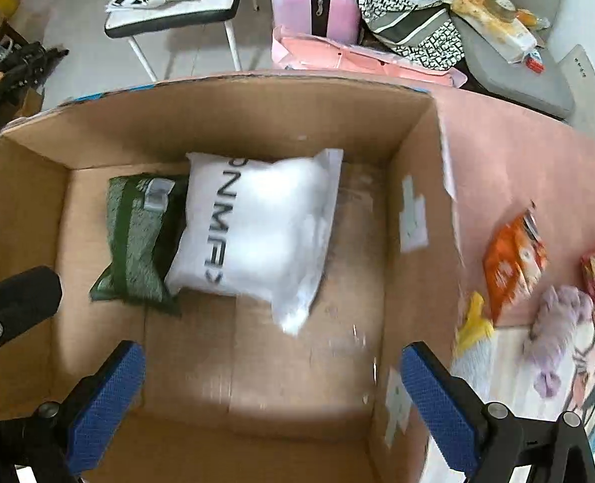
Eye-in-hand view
[request] Which lies at a shorter distance from the camera: point (83, 325) or point (238, 91)?
[reply] point (238, 91)
[request] between the orange snack bag at (513, 260) and point (490, 226) which is further from camera
[reply] point (490, 226)
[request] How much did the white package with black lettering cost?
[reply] Can't tell the price of the white package from a photo.
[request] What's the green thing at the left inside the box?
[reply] a green plastic packet
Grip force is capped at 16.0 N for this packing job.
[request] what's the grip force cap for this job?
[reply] 16.0 N
[request] Depth check: is point (196, 194) in front of point (178, 44) from the camera's point of view? Reply YES or NO.
[reply] YES.
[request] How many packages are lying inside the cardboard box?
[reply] two
